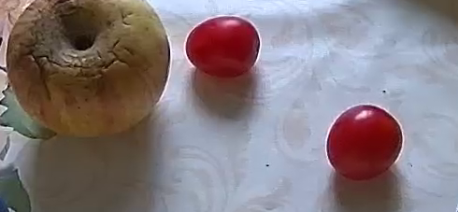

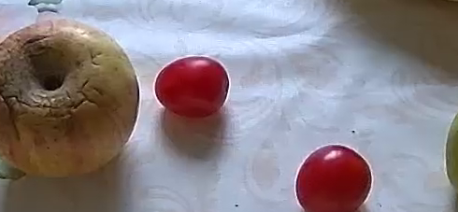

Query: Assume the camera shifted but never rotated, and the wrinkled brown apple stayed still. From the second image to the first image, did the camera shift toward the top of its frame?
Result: no
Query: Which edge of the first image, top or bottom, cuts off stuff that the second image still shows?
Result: top
